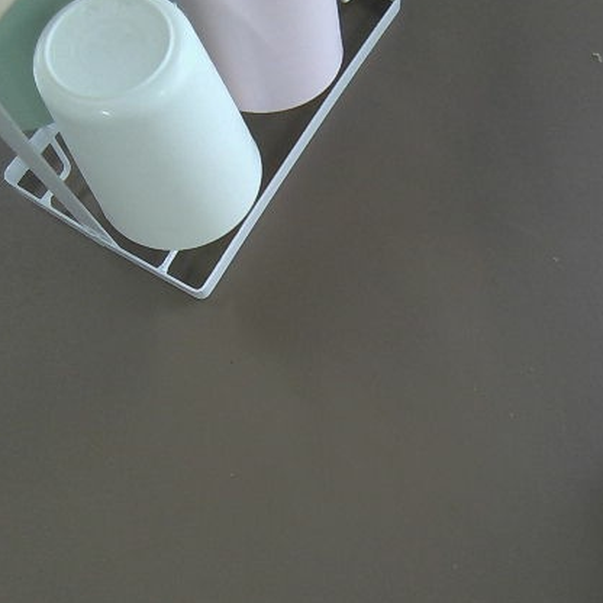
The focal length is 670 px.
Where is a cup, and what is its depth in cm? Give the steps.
Pixel: (150, 122)
Edge pixels: (74, 157), (221, 80)
Size in pixels = √((221 - 74)² + (157 - 80)²) = 166 px
True size ≈ 6.3 cm
Distance = focal length · true size / size in pixels = 670 · 6.3 / 166 = 25.4 cm
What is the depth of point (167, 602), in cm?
34.9
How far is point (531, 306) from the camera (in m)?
0.390
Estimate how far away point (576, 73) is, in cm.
42.4
